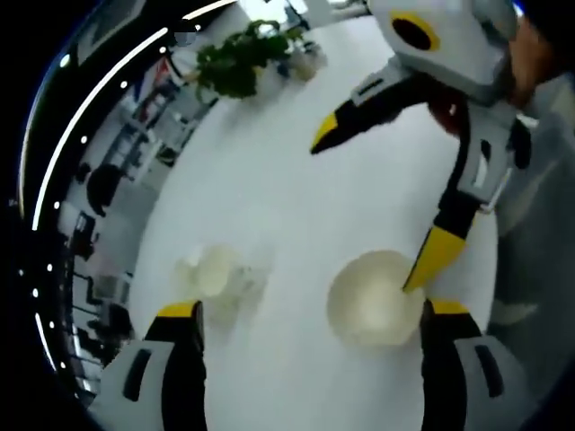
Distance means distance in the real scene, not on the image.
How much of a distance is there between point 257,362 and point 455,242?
0.301 metres

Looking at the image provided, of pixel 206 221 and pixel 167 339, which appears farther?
pixel 206 221

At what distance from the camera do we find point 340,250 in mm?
249

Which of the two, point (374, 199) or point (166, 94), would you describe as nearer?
point (374, 199)

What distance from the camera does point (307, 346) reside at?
0.214 meters

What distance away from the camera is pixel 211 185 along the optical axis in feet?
1.606

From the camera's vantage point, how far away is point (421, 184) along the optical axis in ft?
0.743

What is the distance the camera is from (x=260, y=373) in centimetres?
21.9

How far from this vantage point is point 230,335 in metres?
0.272

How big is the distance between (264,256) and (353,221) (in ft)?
0.498

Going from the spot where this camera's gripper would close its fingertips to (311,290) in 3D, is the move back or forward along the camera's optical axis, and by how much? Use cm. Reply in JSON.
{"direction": "forward", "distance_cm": 12.1}

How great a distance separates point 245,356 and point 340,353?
0.160m

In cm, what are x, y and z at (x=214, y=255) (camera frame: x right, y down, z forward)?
(-12.9, 4.8, 24.3)

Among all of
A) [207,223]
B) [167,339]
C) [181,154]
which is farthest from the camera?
[181,154]

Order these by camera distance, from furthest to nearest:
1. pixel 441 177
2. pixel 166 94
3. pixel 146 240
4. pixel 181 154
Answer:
pixel 166 94, pixel 181 154, pixel 146 240, pixel 441 177

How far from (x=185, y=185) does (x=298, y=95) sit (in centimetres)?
51.1

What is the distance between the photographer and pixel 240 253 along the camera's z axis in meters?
0.331

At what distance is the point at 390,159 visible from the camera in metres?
0.264

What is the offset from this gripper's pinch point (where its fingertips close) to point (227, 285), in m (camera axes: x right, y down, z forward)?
(-0.095, 0.029, 0.089)

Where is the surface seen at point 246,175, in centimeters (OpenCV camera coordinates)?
(-13.8, -10.4, 41.7)

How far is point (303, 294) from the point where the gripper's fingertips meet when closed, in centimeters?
13.3

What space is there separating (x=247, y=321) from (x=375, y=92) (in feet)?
1.111

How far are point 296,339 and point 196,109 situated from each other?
104.91 inches

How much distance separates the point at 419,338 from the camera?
159 mm

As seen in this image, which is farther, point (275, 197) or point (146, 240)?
point (146, 240)

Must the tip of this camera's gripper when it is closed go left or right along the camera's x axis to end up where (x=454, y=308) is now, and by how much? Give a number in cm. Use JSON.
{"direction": "right", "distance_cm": 8.5}

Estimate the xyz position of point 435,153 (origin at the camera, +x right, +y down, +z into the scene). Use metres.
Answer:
(0.195, -0.101, 0.230)
